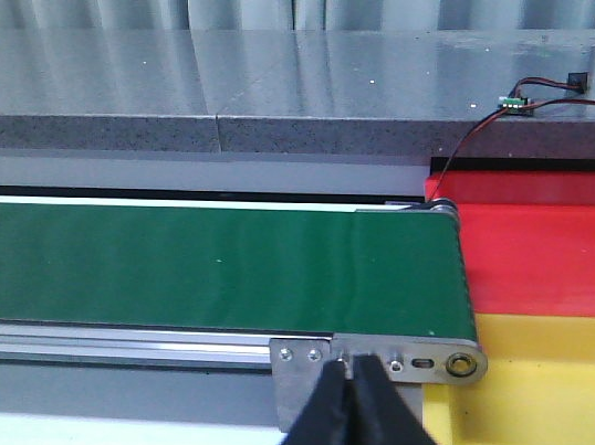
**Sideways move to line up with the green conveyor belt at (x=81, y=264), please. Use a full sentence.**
I need to move sideways to line up with the green conveyor belt at (x=81, y=264), and the move is 17.8 centimetres left.

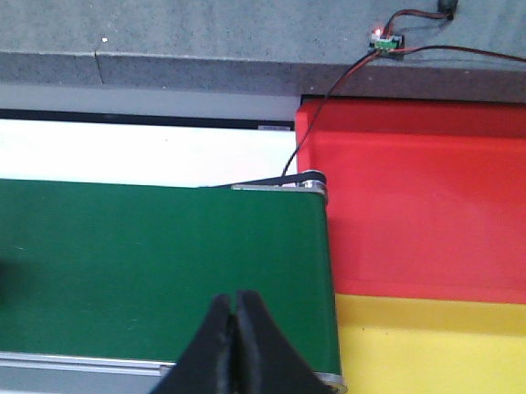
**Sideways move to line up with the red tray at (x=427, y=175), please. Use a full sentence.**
I need to move sideways to line up with the red tray at (x=427, y=175), and the move is 20.1 centimetres right.

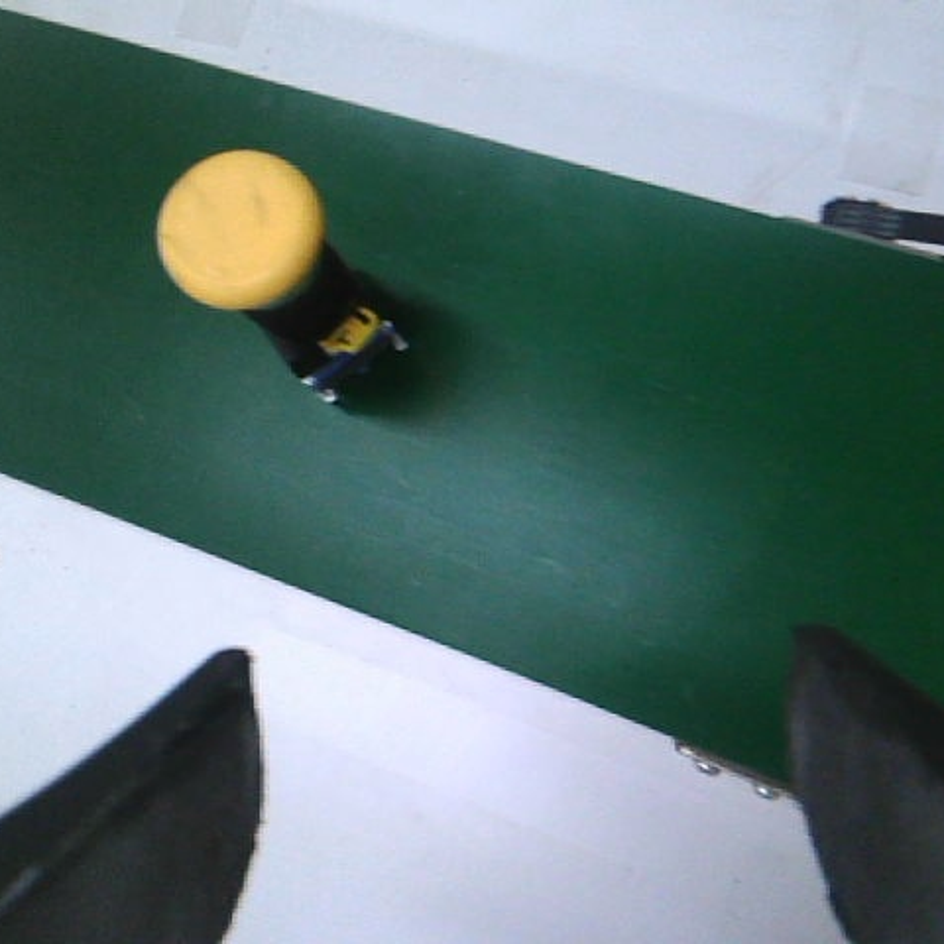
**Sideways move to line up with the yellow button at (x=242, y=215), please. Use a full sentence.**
I need to move sideways to line up with the yellow button at (x=242, y=215), and the move is 6.3 centimetres left.

